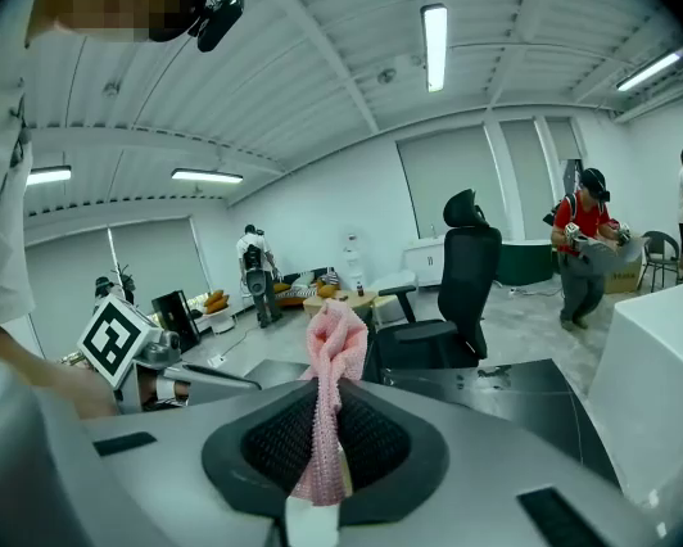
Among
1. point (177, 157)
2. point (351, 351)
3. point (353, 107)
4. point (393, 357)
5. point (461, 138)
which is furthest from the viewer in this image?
point (461, 138)

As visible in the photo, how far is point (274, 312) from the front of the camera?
125.88 inches

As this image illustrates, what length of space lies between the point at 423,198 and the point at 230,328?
420.5 cm

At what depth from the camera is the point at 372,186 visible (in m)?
3.15

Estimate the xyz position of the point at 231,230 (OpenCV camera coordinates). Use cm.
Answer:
(-257.3, -103.8, 413.4)

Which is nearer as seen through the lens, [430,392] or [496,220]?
[430,392]

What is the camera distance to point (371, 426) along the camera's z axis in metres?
0.07

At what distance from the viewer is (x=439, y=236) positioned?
9.551ft

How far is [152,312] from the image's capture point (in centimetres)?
257.9

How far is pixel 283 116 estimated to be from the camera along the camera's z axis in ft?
6.83

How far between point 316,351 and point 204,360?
122.80 inches

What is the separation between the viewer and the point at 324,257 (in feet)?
11.95

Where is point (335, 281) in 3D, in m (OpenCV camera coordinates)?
(-0.103, 0.151, 3.502)

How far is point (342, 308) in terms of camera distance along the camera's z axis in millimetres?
125

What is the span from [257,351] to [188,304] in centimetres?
183.1

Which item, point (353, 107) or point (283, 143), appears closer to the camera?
point (353, 107)

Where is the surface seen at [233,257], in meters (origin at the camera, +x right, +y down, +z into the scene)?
(-2.518, -0.393, 4.129)

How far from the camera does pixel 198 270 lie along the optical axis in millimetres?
3477

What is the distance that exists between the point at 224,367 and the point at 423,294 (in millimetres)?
2947

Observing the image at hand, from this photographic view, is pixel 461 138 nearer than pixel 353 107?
No

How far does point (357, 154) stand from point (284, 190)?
61.51 inches

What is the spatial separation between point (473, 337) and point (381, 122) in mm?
3367

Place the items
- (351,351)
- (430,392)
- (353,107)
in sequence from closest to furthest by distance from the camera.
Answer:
(351,351) → (430,392) → (353,107)
